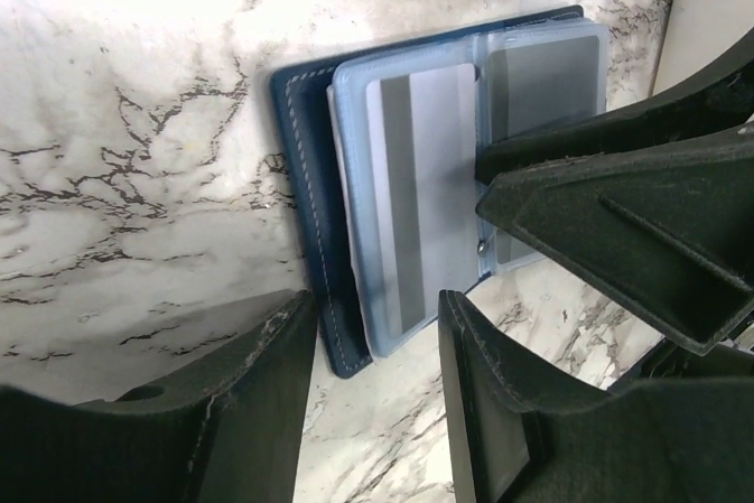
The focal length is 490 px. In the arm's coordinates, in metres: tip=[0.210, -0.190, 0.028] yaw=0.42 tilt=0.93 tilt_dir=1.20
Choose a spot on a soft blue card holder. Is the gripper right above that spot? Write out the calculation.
Soft blue card holder: pixel (429, 100)
Where the gripper would land: (358, 291)
Gap right in the image ≈ 0.029 m
Gap up in the image ≈ 0.059 m
Image right, in the arm's axes = (cos(yaw), sin(yaw)) = (cos(0.42), sin(0.42)) = (0.913, 0.408)
Image up, in the arm's axes = (-sin(yaw), cos(yaw)) = (-0.408, 0.913)
Move = gap right * image right + gap up * image up = 0.029 * (0.913, 0.408) + 0.059 * (-0.408, 0.913) = (0.002, 0.066) m
Target = tip + move = (0.210, -0.190) + (0.002, 0.066) = (0.212, -0.124) m
Length of the move = sqrt(0.002^2 + 0.066^2) = 0.066 m
Lined up (within 0.02 m)? 0.066 >= 0.02, so no
